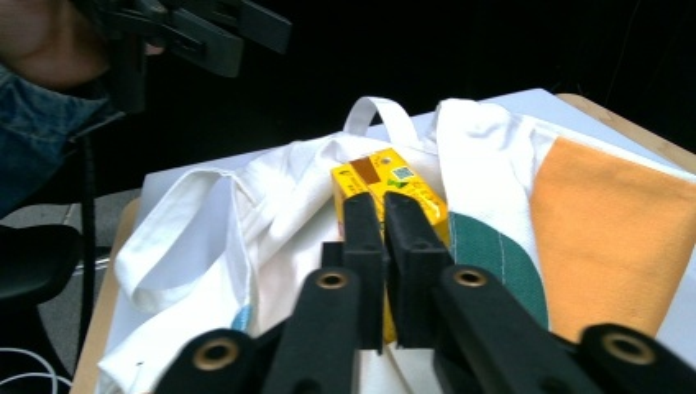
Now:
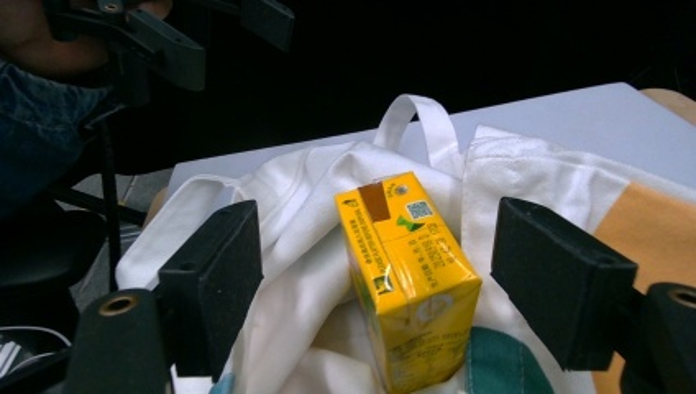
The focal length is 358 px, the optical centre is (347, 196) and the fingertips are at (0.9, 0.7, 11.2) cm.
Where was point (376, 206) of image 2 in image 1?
[368, 173]
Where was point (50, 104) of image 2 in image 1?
[49, 114]
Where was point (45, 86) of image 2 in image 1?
[48, 96]
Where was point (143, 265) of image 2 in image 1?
[143, 254]
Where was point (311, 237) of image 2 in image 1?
[304, 214]
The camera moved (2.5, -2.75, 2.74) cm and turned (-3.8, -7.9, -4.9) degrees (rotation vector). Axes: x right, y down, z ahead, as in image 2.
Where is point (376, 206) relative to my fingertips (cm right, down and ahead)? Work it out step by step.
In image 1: (368, 173)
Lens distortion: small
With the camera's turn undone = (368, 173) rotated by (3.8, 7.9, 4.9) degrees = (421, 152)
Shift in y = 152 - 206 = -54 px
Pixels from centre = 152 - 196 = -44 px
Depth = (focal length × move down - pixels from centre × move ahead) / shift = (358 × (-2.75) - (-44) × 2.74) / (-54) = (-984.5 - (-120.56)) / (-54) = -863.94 / (-54) = 16.0 cm
Right of the camera = (x - centre x) × depth / focal length = (376 - 347) × 16.0 / 358 = 1.3 cm
Down from the camera = (y - centre y) × depth / focal length = (206 - 196) × 16.0 / 358 = 0.4 cm
Offset = (right, down, depth) - fingertips = (1.3, 0.4, 16.0) - (0.9, 0.7, 11.2) = (0.4, -0.3, 4.8) cm
Would closing now pinch that exact spot? no
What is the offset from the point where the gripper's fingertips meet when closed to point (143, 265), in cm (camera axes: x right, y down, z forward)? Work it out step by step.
In image 1: (143, 254)
Lens distortion: small
With the camera's turn undone = (143, 254) rotated by (3.8, 7.9, 4.9) degrees = (202, 213)
Shift in x = 202 - 143 = 59 px
Pixels from centre = 202 - 347 = -145 px
Depth = (focal length × move right - pixels from centre × move ahead) / shift = (358 × 2.5 - (-145) × 2.74) / 59 = (895 - (-397.3)) / 59 = 1292.3 / 59 = 21.9 cm
Right of the camera = (x - centre x) × depth / focal length = (143 - 347) × 21.9 / 358 = -12.5 cm
Down from the camera = (y - centre y) × depth / focal length = (265 - 196) × 21.9 / 358 = 4.2 cm
Offset = (right, down, depth) - fingertips = (-12.5, 4.2, 21.9) - (0.9, 0.7, 11.2) = (-13.4, 3.5, 10.7) cm
Would closing now pinch that exact spot? no
